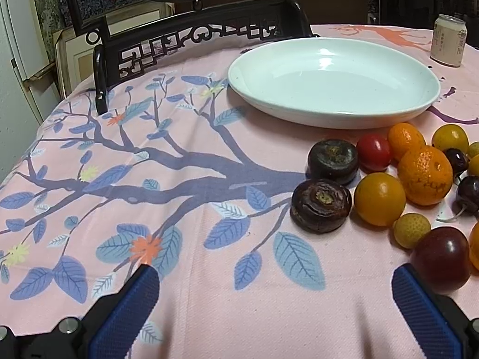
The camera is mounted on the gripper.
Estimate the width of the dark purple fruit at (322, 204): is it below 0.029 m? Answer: no
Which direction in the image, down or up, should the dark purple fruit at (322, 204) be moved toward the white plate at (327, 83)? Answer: up
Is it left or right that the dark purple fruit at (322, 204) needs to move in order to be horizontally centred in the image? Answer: left
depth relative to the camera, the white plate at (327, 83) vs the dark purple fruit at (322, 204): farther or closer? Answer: farther
